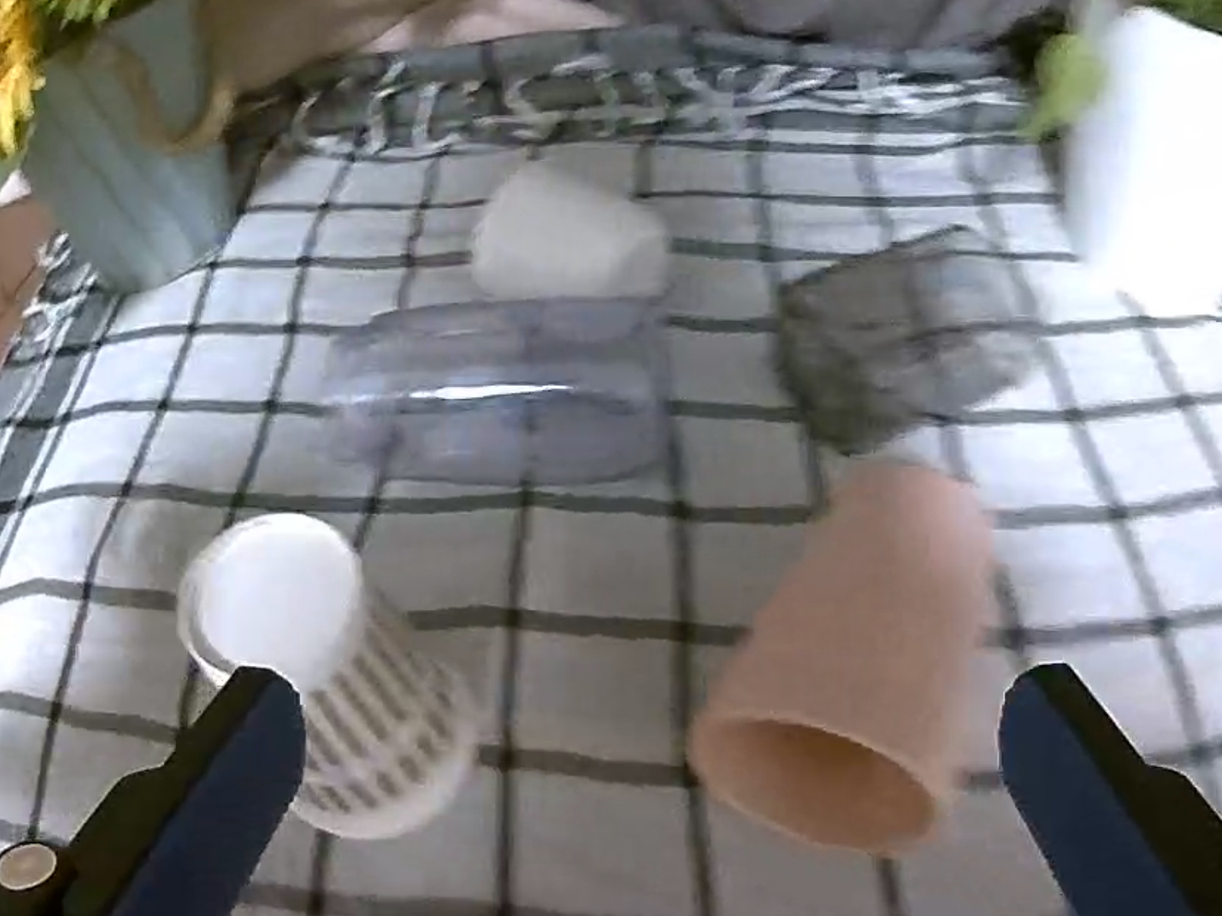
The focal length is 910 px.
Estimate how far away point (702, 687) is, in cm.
29.1
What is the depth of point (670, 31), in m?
0.509
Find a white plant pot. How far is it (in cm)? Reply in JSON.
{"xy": [1185, 160], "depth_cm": 34.0}
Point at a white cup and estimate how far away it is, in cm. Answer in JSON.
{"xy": [572, 256], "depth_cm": 36.3}
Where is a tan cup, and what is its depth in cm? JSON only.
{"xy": [853, 684], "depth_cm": 21.6}
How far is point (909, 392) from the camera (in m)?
0.330
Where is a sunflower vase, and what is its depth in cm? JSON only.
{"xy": [121, 145], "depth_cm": 37.9}
